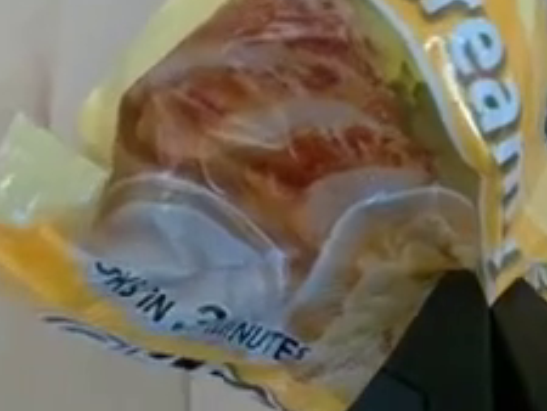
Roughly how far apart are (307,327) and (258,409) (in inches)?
5.03

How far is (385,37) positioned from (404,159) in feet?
0.053

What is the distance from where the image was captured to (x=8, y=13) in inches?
9.46

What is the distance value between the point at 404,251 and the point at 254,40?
34 millimetres

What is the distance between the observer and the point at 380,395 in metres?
0.068

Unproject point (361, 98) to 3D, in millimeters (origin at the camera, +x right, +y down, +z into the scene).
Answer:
(12, -14, 100)

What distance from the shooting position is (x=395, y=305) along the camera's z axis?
0.348ft

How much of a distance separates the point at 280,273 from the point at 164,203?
0.019 m

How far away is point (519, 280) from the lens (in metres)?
0.097

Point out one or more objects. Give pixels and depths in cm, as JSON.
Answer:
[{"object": "yellow Maruchan packet", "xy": [404, 149], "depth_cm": 9.9}]

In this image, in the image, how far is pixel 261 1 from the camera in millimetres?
101

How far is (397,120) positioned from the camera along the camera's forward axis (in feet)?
0.323

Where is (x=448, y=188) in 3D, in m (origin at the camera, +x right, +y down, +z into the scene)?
(0.023, -0.002, 0.098)

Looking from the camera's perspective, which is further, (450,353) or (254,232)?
(254,232)

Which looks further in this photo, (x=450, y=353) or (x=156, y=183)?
(x=156, y=183)

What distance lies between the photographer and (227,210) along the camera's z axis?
109 mm

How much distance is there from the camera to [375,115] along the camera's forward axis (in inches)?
3.92
